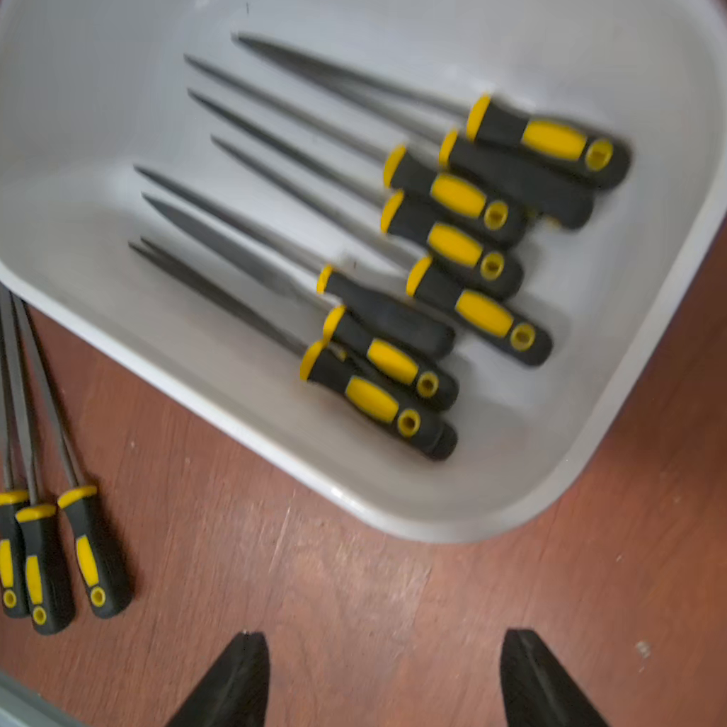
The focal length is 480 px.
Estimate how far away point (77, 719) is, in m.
0.248
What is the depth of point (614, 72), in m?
0.155
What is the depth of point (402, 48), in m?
0.197
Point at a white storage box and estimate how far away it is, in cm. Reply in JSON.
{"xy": [620, 52], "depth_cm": 14.6}
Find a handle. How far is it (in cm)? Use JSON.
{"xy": [592, 158], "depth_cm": 17.1}
